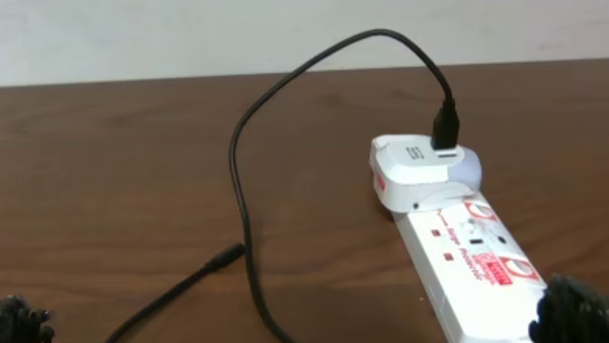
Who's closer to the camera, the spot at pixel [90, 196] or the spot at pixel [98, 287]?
spot at pixel [98, 287]

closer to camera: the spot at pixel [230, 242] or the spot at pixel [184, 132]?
spot at pixel [230, 242]

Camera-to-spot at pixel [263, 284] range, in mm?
322

